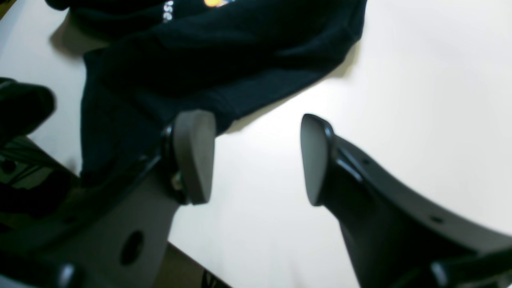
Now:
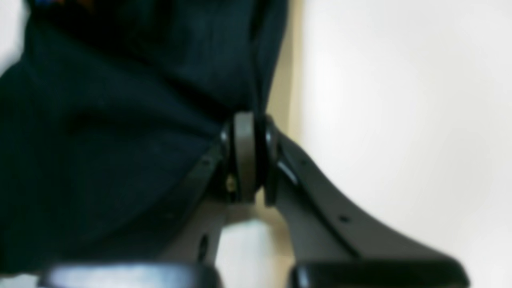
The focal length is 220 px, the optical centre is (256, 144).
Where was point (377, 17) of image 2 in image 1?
[458, 37]
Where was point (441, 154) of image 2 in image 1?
[482, 126]
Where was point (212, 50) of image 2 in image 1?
[347, 23]
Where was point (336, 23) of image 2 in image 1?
[430, 33]
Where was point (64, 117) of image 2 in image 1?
[236, 33]
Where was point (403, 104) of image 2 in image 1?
[464, 93]
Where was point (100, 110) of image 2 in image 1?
[264, 36]
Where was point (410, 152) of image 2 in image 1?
[463, 120]
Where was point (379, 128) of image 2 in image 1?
[446, 102]
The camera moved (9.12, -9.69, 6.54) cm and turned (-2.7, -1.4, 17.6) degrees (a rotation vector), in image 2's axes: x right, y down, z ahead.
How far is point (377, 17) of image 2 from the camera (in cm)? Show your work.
Match in image 1: (458, 37)
Lens distortion: small
Corrected for the turn = (458, 37) rotated by (2.7, 1.4, -17.6) degrees = (429, -39)
Parallax in y = -39 − 17 = -56 px
Pixels from centre = -39 − 144 = -183 px
Depth = (focal length × move down − pixels from centre × move ahead) ÷ parallax = (220 × (-9.69) − (-183) × 6.54) ÷ (-56) = (-2131.8 − (-1196.82)) ÷ (-56) = -934.98 ÷ (-56) = 16.7 cm
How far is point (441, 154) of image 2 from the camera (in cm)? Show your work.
Match in image 1: (482, 126)
Lens distortion: small
Corrected for the turn = (482, 126) rotated by (2.7, 1.4, -17.6) degrees = (478, 44)
Parallax in y = 44 − 154 = -110 px
Pixels from centre = 44 − 144 = -100 px
Depth = (focal length × move down − pixels from centre × move ahead) ÷ parallax = (220 × (-9.69) − (-100) × 6.54) ÷ (-110) = (-2131.8 − (-654)) ÷ (-110) = -1477.8 ÷ (-110) = 13.4 cm
